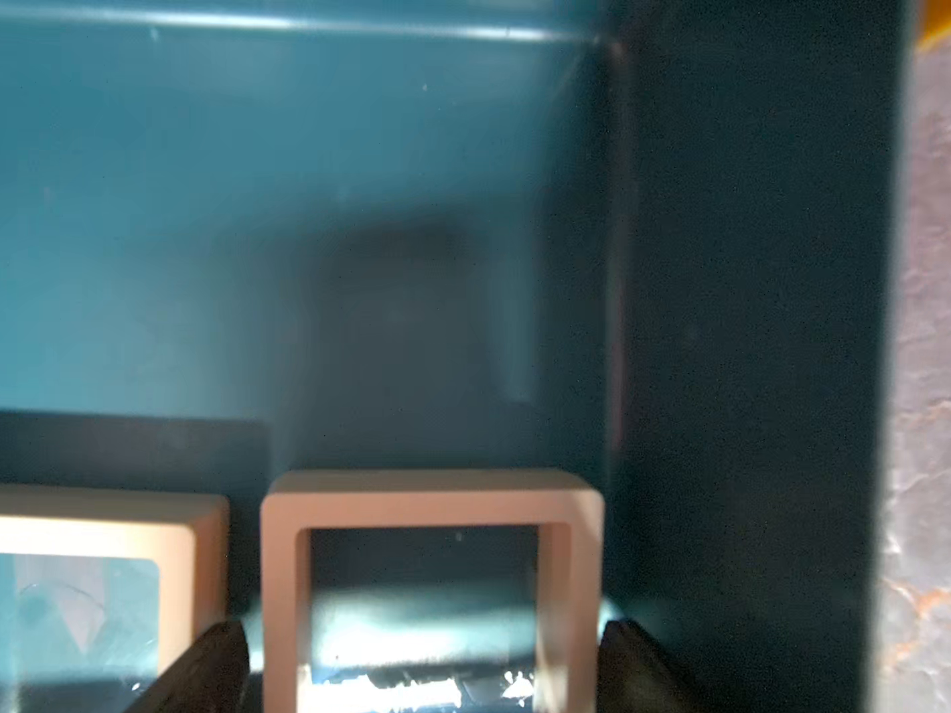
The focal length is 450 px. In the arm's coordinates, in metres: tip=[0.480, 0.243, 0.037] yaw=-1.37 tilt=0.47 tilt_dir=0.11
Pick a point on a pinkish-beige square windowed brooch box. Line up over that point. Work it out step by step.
Pinkish-beige square windowed brooch box: at (428, 497)
Going straight down, the gripper lands at: (415, 612)
Offset right in the picture ≈ 0.001 m
Offset up in the picture ≈ 0.030 m
Picture right, in the arm's axes = (cos(yaw), sin(yaw)) = (cos(-1.37), sin(-1.37)) = (0.199, -0.980)
Picture up, in the arm's axes = (-sin(yaw), cos(yaw)) = (0.980, 0.199)
Move = offset right × picture right + offset up × picture up = 0.001 × (0.199, -0.980) + 0.030 × (0.980, 0.199) = (0.030, 0.005) m
New position = tip + move = (0.480, 0.243) + (0.030, 0.005) = (0.510, 0.248) m
Length of the move = √(0.030² + 0.005²) = 0.030 m
Already lined up (within 0.02 m)? 0.030 ≥ 0.02, so no
